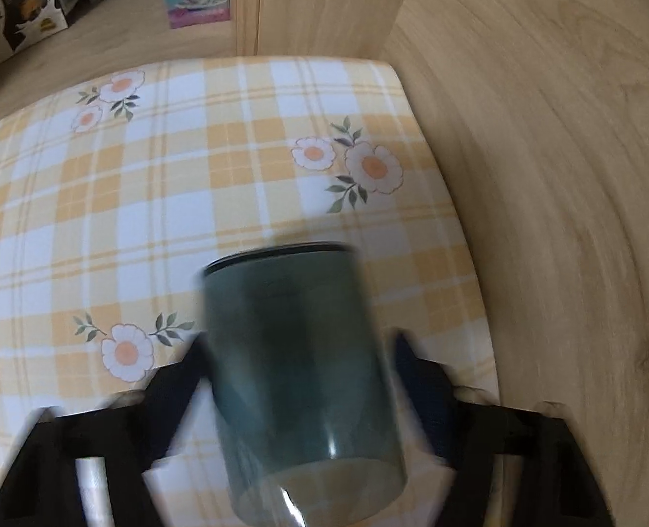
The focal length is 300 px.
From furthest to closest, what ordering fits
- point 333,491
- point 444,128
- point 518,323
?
point 444,128 > point 518,323 > point 333,491

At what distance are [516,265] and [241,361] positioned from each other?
0.15 m

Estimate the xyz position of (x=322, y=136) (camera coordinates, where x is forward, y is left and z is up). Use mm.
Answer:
(181, 0, 81)

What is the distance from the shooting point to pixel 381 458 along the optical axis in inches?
3.11

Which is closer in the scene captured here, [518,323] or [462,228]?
[518,323]

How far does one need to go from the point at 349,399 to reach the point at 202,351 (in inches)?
2.01

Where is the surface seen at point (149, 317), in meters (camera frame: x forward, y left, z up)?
(0.131, 0.086, -0.027)

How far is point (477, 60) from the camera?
5.23 inches

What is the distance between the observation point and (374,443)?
8.0 cm

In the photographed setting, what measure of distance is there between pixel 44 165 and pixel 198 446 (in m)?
0.21

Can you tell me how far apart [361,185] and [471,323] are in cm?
10.8

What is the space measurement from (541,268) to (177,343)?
189 mm

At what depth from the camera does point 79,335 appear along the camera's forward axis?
0.12 meters

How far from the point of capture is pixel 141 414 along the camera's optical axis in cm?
6.3

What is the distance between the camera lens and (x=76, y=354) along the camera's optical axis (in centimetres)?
11.5

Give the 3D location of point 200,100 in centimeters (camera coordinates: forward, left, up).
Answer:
(17.1, 8.2, 11.1)

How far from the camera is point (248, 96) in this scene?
179 mm

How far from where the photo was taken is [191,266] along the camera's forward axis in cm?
14.3

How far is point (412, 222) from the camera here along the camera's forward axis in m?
0.18

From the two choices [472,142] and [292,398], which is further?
[472,142]

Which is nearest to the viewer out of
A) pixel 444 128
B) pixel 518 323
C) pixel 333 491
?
pixel 333 491

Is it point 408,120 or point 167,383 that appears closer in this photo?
point 167,383

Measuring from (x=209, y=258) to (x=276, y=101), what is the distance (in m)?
0.12
